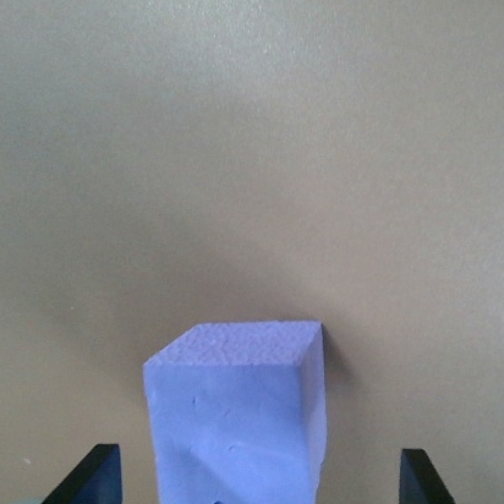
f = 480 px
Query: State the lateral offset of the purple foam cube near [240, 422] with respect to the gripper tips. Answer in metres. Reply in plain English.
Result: Looks like 0.007m left.
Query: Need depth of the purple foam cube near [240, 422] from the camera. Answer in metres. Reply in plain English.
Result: 0.160m from the camera.
